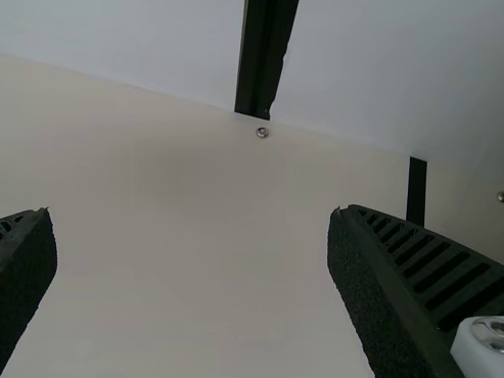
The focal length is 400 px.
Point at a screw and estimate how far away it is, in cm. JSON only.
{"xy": [263, 132], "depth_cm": 43.3}
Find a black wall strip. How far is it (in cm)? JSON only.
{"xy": [273, 29], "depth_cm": 33.9}
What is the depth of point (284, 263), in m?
0.368
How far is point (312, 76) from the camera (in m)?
0.372
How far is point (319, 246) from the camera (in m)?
0.377
